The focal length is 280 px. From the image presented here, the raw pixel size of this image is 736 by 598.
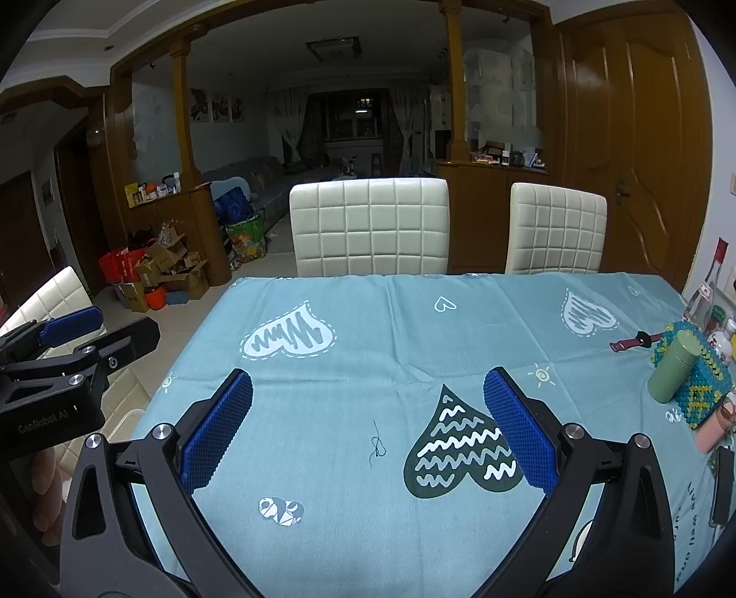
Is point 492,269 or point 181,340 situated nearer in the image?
point 181,340

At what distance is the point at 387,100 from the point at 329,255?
5513 millimetres

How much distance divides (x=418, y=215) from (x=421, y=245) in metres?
0.07

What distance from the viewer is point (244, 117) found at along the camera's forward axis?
3.88 m

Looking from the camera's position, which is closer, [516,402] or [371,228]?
[516,402]

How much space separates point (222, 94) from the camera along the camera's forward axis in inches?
121.28

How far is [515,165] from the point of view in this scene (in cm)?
174.5

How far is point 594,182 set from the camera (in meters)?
1.24

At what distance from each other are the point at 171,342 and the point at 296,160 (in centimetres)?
482.3

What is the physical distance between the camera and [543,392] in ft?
1.09

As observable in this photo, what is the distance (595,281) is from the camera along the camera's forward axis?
56.3 centimetres

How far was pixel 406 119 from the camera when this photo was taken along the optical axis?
15.762ft

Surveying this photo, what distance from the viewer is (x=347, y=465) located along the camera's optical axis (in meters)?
0.28

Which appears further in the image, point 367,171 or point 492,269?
point 367,171

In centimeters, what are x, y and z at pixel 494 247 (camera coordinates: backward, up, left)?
(-195.8, 35.8, -95.4)

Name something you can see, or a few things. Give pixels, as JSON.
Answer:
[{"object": "watch", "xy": [635, 342]}, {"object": "green cup", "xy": [674, 368]}, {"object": "beaded box", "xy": [704, 387]}]

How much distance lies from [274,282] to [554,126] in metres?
2.16

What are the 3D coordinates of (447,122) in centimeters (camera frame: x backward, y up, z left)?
(-381.7, 277.6, -128.2)
